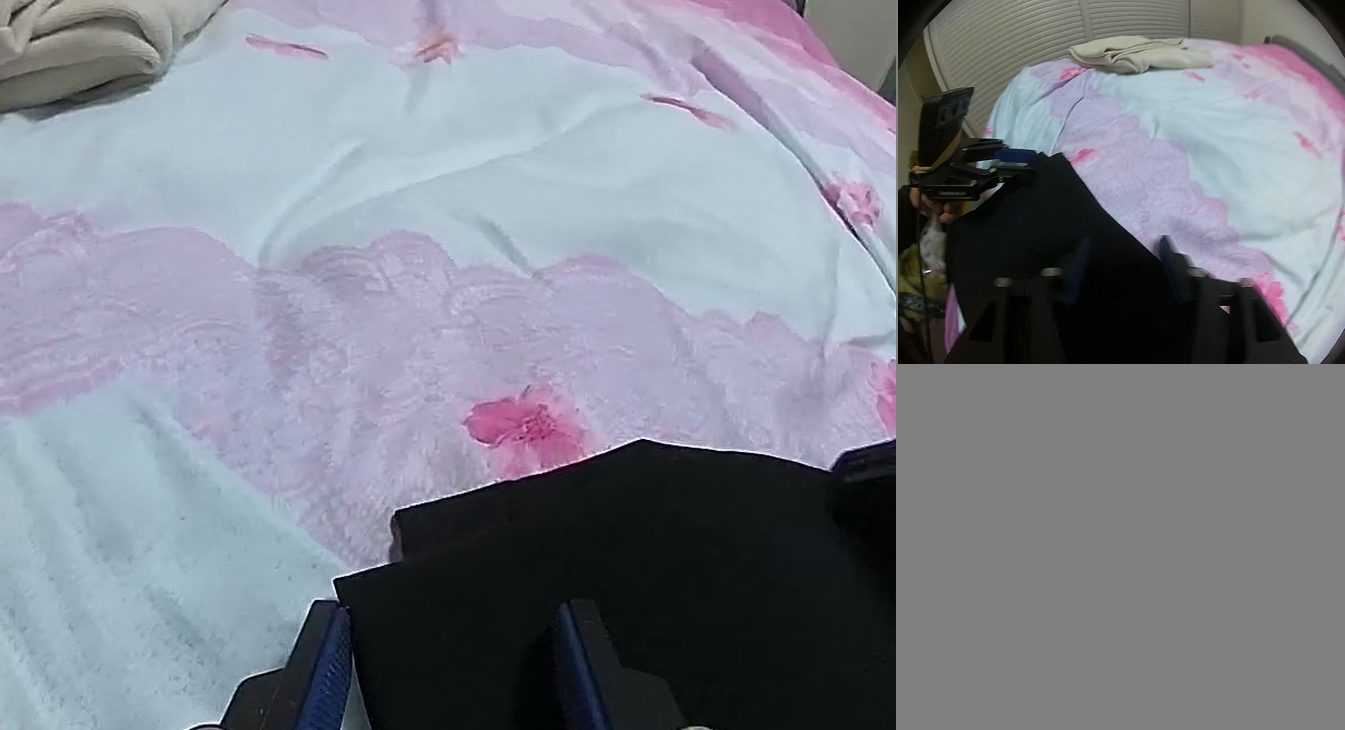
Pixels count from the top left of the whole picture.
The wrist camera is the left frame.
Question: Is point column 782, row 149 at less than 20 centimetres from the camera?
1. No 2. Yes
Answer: 1.

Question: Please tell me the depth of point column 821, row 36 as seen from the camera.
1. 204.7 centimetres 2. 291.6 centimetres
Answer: 1.

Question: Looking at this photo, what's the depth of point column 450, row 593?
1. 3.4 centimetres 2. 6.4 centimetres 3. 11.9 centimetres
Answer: 3.

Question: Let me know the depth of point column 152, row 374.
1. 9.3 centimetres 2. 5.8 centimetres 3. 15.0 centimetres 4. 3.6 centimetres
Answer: 3.

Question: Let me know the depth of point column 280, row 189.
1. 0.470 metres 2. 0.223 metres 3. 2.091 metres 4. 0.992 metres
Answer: 2.

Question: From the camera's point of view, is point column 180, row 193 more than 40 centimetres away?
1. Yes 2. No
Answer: 2.

